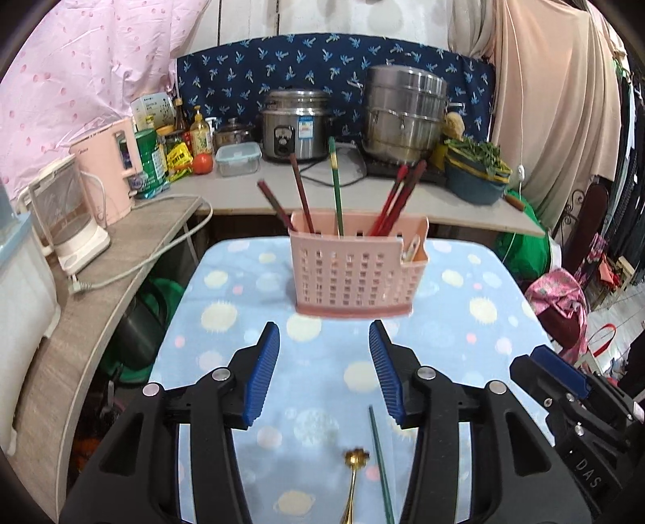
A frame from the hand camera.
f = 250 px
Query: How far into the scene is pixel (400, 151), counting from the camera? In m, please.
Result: 0.678 m
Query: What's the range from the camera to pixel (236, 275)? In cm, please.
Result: 44.0 cm
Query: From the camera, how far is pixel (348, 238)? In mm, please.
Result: 281 mm
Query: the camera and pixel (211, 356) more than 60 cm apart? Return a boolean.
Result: false
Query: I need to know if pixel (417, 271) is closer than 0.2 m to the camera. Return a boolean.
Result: false
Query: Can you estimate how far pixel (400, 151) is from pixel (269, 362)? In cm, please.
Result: 73.8 cm
